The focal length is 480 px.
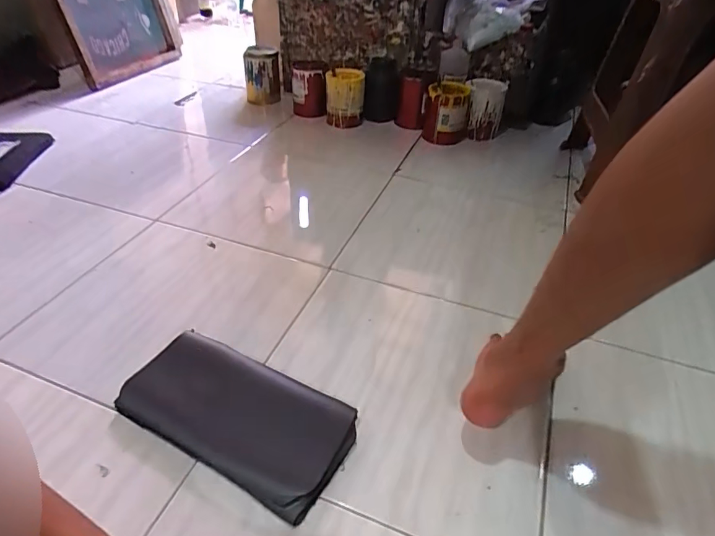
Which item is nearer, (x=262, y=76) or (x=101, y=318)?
(x=101, y=318)

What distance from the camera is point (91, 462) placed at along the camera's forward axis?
1.909ft

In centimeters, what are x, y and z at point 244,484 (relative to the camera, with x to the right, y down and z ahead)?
(-13.4, 25.6, 56.8)

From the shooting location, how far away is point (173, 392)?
650 mm

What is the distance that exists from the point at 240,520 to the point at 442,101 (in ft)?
3.514

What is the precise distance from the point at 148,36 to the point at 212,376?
6.892 ft

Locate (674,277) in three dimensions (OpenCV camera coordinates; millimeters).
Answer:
(250, 8, 393)

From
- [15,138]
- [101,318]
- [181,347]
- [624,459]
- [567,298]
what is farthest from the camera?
[15,138]

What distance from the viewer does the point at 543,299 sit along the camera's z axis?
1.559 ft

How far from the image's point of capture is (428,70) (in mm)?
1446

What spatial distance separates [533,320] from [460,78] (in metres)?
1.043

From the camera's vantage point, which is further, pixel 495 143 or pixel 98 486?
pixel 495 143

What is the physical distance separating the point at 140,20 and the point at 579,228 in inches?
90.90

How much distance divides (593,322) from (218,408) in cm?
46.3

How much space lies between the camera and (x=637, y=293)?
41.4cm

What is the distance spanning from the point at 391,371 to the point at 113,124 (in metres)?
1.282

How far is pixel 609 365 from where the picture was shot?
748 mm

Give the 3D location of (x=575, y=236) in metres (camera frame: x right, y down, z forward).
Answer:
(0.188, -0.027, 0.428)

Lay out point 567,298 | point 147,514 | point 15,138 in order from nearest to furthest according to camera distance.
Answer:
point 567,298
point 147,514
point 15,138

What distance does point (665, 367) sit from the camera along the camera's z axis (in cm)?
74.4

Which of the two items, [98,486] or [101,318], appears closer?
[98,486]

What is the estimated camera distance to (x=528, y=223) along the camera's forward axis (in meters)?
1.187

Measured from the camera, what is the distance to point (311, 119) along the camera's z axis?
1499 millimetres
